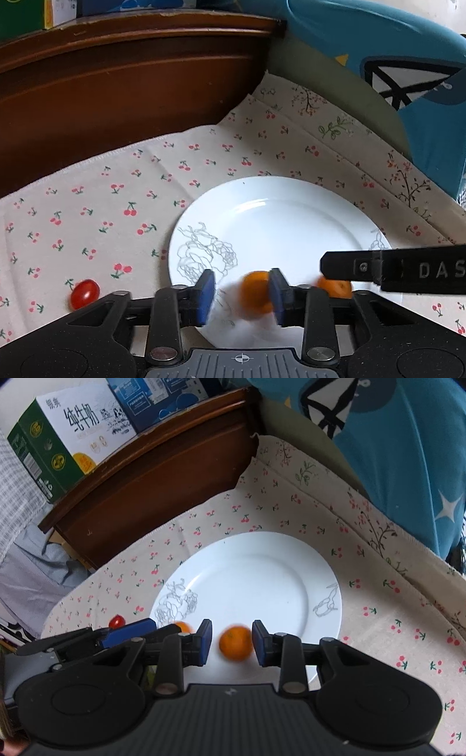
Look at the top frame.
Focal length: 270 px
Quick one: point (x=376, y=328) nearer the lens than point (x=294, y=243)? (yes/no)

yes

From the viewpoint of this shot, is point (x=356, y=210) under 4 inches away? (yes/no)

no

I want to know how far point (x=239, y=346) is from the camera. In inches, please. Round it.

approx. 6 inches

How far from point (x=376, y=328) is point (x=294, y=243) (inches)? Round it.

approx. 7 inches

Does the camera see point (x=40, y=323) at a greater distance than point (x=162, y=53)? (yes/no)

no

